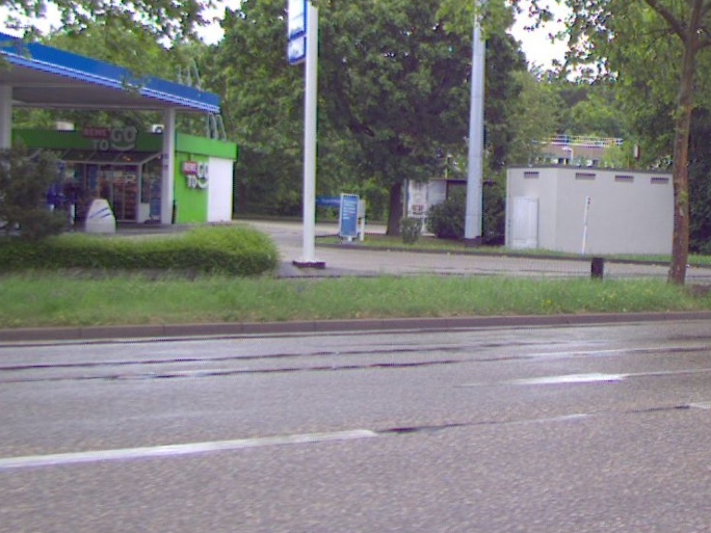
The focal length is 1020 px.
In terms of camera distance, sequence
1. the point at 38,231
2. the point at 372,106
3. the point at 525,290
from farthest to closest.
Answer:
the point at 372,106 → the point at 38,231 → the point at 525,290

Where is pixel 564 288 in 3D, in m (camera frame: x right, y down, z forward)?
(3.50, 0.36, 16.82)

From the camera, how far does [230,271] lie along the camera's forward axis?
16946 mm

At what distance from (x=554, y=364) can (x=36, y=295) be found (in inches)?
299

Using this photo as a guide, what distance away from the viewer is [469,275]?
59.1 feet

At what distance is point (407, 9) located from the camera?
32.9 meters

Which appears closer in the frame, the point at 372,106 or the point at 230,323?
the point at 230,323

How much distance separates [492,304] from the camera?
15.8 metres

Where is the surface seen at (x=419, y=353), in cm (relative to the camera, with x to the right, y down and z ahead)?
(73, 93, 1139)

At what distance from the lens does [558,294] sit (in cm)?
1650

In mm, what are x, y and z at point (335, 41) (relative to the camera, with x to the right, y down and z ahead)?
(-593, -6803, 32259)

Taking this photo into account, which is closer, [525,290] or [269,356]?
[269,356]

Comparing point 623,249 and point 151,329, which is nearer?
point 151,329

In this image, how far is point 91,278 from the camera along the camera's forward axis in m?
15.9

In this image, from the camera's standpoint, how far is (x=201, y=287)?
1577 cm

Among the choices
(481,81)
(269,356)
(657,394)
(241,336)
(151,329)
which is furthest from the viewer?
(481,81)

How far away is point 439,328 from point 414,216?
17956mm

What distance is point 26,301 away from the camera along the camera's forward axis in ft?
46.4

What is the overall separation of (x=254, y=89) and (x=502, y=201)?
28.4 feet

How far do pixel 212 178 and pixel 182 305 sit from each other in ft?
107

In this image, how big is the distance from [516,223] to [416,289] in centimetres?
1577

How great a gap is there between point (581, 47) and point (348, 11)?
12640 millimetres

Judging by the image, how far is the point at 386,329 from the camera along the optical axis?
14657 millimetres
